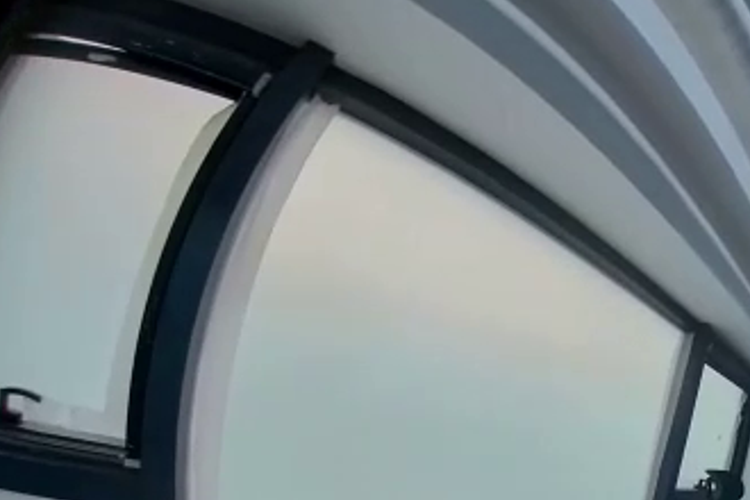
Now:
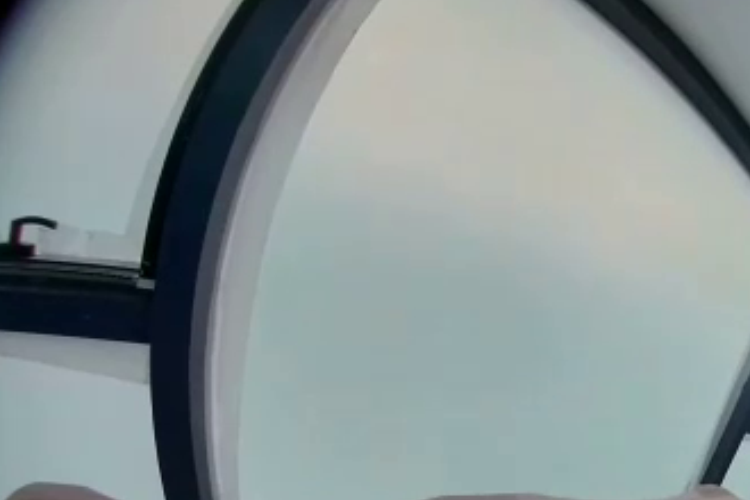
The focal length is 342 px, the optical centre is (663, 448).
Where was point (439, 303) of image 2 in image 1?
[371, 457]
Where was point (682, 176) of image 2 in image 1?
[564, 308]
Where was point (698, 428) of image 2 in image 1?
out of view
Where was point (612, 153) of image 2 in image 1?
[498, 305]
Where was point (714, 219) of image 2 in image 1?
[600, 336]
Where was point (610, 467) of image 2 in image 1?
out of view
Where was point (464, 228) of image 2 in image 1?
[383, 393]
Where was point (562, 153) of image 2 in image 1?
[455, 315]
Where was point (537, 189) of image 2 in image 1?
[438, 350]
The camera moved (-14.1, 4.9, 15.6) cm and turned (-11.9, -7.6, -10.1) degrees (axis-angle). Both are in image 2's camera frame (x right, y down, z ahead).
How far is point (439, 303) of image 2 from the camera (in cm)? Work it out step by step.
In image 1: (371, 457)
Lens distortion: too large to triangulate
Depth ≈ 59.0 cm
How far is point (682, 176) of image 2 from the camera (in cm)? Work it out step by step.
In image 1: (564, 308)
Lens distortion: too large to triangulate
Depth ≈ 80.9 cm
